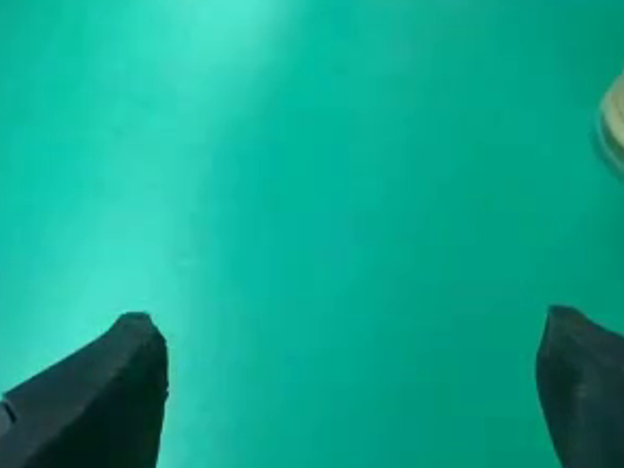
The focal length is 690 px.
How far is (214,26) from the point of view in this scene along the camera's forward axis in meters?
0.331

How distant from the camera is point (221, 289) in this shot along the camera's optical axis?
0.872 feet

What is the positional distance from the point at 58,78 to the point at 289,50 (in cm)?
10.7

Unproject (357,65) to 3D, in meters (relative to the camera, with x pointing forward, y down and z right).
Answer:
(0.330, -0.080, 0.021)

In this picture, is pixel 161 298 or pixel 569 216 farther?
pixel 569 216

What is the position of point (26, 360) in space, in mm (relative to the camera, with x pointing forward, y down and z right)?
(243, 45, -102)

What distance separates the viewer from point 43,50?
31.1cm

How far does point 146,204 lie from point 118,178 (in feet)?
0.056

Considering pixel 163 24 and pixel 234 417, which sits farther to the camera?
pixel 163 24

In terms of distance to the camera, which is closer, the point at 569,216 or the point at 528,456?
the point at 528,456

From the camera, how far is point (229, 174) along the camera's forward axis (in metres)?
0.292

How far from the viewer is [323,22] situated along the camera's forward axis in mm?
342

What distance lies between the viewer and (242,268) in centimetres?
27.2

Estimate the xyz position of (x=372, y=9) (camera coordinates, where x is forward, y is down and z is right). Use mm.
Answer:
(350, -113, 30)

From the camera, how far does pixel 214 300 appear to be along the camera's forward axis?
0.263 metres

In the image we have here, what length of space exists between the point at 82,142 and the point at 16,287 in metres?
0.070

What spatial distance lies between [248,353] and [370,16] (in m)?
0.187

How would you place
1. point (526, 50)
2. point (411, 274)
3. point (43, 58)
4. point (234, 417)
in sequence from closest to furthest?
point (234, 417), point (411, 274), point (43, 58), point (526, 50)

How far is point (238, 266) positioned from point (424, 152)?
100 millimetres

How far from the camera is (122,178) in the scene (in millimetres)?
284

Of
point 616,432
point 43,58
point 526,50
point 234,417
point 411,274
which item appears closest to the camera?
point 616,432

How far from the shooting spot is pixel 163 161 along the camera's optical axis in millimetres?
291

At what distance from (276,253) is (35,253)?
0.094m
